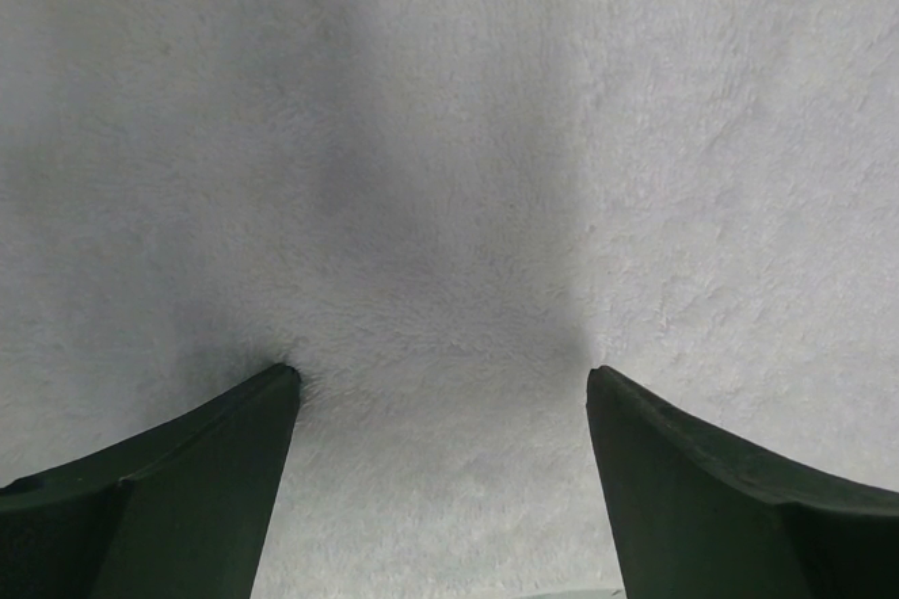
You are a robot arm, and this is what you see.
Euclidean distance to the towel @ <457, 186> from fingertips - 49 millimetres
